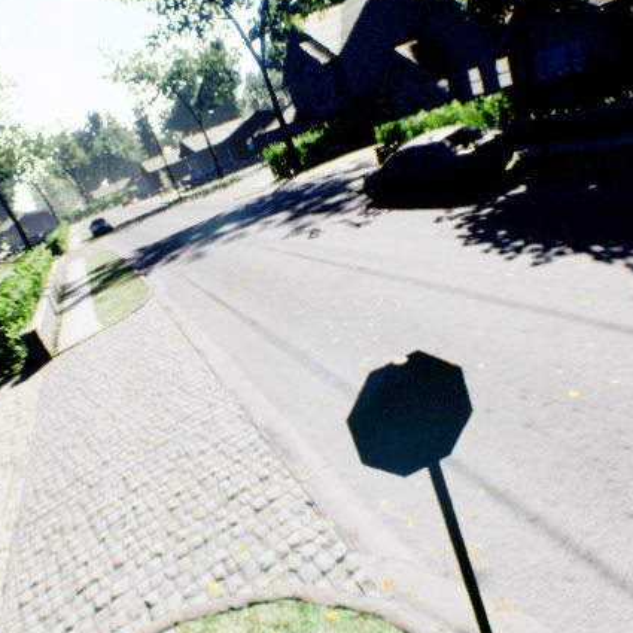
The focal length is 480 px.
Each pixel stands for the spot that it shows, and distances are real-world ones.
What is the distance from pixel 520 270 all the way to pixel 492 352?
8.05 ft

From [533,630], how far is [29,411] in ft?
30.9

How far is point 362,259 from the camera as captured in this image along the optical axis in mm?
11135

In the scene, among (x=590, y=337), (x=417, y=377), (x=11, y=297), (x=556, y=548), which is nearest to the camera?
(x=417, y=377)

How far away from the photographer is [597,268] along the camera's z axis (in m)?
7.28

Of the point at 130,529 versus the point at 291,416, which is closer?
the point at 130,529

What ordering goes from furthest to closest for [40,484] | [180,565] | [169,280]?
[169,280], [40,484], [180,565]

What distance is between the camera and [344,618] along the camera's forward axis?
3596 mm

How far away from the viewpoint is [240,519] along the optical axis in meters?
4.85

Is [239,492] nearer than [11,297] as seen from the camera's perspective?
Yes

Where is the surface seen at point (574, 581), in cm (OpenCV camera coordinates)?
(168, 175, 351)

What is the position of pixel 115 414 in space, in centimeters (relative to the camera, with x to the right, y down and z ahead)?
(-340, 164, 780)

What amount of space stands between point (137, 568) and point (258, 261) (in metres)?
10.5

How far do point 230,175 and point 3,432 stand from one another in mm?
57514

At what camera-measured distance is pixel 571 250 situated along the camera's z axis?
8090 mm

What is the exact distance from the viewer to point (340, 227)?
1475 cm

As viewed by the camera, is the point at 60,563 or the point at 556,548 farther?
the point at 60,563

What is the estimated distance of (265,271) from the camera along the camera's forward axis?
1290cm

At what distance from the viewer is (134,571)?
15.1ft

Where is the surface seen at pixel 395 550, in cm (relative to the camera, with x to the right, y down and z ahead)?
(61, 188, 408)

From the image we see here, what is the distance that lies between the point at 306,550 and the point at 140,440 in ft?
11.4

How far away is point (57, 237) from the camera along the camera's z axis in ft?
128

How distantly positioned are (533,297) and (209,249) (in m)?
14.1
